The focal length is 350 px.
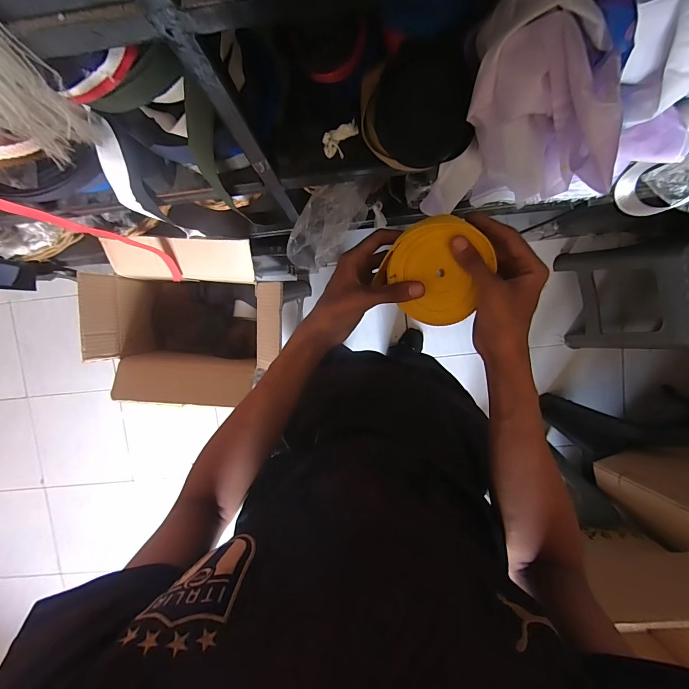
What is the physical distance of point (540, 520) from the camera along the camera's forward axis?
1.149ft

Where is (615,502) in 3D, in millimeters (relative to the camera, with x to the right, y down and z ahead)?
(725, 425, 973)

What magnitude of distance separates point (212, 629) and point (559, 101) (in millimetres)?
461

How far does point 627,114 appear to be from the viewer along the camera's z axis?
377 millimetres

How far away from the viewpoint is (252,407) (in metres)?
0.369

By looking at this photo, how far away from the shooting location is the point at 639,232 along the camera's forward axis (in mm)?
1211

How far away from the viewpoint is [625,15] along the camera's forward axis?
1.007 feet

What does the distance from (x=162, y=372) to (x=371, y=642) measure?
2.404 feet

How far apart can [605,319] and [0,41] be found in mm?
1573

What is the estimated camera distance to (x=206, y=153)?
0.317 meters

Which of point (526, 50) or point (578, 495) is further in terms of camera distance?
point (578, 495)

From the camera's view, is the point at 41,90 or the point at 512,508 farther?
the point at 512,508

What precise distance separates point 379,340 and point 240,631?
1.178 meters

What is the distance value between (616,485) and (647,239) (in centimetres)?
82.2

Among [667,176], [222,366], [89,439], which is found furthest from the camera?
[89,439]

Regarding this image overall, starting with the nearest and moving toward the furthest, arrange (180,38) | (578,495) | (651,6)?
(180,38)
(651,6)
(578,495)

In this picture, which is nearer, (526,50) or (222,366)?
(526,50)

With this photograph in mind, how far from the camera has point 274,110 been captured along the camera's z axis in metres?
0.366

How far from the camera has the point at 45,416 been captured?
4.654 feet

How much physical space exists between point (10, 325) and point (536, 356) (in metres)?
2.133

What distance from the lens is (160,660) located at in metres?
0.174

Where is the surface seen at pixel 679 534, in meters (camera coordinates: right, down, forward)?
(0.750, 0.425, 0.818)

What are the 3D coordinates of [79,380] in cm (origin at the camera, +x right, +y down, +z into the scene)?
(-112.6, 14.9, 144.2)
